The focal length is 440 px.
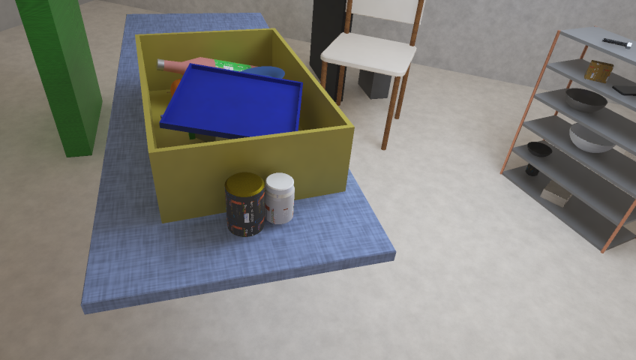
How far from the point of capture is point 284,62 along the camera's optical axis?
126.5cm

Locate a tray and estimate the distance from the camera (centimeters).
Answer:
(232, 103), 99.3 centimeters

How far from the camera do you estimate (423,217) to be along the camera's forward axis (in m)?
1.99

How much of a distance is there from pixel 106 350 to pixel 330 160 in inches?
39.37

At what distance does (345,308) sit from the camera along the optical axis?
5.153 feet

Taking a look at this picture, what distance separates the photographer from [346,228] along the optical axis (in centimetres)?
90.9

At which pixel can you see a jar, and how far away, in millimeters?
(279, 198), 854 millimeters

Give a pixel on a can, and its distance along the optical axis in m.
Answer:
(245, 204), 0.812 m

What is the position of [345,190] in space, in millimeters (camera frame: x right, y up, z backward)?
(62, -23, -1004)

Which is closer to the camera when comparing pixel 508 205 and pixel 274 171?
pixel 274 171

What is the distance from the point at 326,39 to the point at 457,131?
1.00m

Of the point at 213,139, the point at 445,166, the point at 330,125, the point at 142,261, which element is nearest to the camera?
the point at 142,261

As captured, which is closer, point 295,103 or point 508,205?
point 295,103

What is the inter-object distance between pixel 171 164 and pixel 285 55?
57.4cm

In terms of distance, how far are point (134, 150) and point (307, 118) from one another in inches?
17.09

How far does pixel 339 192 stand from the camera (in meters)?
1.00

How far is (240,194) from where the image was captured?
801 millimetres

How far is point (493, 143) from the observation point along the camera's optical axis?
8.413 ft

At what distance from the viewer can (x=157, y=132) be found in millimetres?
1138

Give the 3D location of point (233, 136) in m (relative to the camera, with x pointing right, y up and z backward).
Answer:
(-0.172, 0.090, -0.901)
